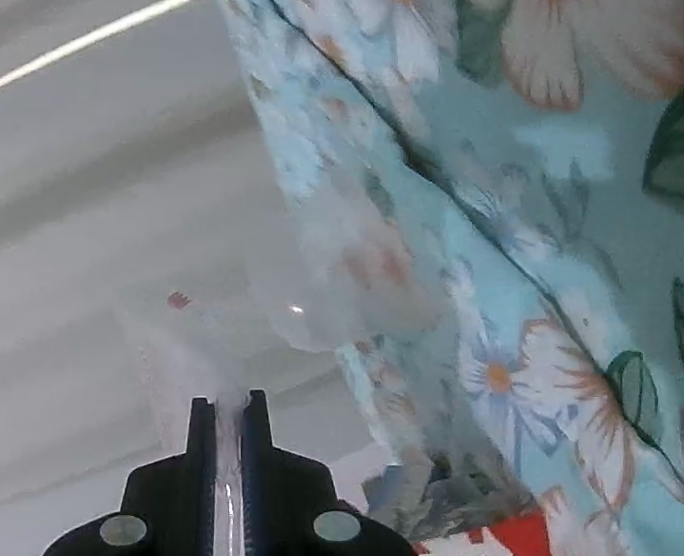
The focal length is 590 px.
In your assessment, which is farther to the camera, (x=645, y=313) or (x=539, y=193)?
(x=539, y=193)

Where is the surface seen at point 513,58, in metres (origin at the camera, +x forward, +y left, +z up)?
(0.119, -0.039, 0.047)

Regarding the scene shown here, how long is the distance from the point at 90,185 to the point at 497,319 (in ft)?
3.525

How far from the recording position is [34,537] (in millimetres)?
1381

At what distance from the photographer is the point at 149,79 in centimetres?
100.8

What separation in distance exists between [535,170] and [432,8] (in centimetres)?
5.0

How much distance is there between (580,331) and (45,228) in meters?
1.165

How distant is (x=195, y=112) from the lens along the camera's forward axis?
108.6cm

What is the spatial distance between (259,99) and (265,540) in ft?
1.198

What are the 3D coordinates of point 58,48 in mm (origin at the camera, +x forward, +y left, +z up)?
(900, 491, 417)

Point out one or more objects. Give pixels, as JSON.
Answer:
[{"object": "clear plastic wrapper", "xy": [220, 349]}]

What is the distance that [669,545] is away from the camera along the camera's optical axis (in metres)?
0.114

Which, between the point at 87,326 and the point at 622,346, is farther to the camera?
the point at 87,326

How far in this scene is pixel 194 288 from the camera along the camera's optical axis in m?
1.320

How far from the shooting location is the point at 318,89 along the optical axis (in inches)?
9.63

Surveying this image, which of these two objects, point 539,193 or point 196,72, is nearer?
point 539,193

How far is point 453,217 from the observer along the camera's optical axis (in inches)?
7.04

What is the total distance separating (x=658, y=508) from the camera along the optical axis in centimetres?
11.7
